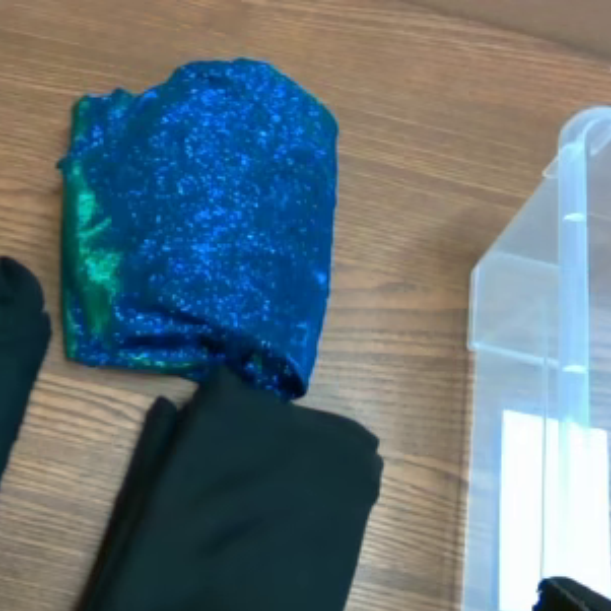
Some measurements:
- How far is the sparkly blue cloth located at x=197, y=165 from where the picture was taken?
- Approximately 37.7 centimetres.
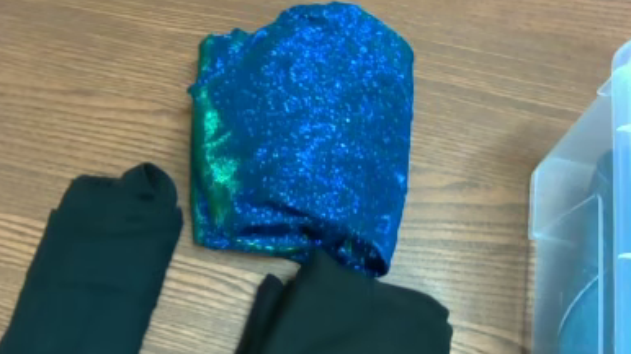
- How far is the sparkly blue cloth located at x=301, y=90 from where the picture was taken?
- Approximately 37.7 centimetres.
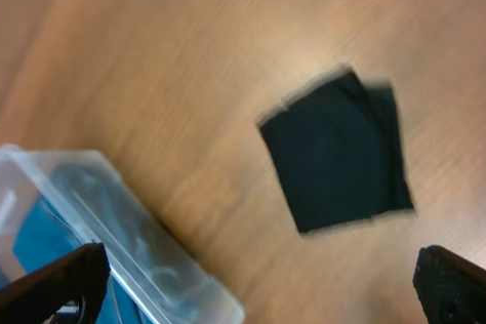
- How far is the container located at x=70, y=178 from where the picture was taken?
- Approximately 43.1 centimetres.
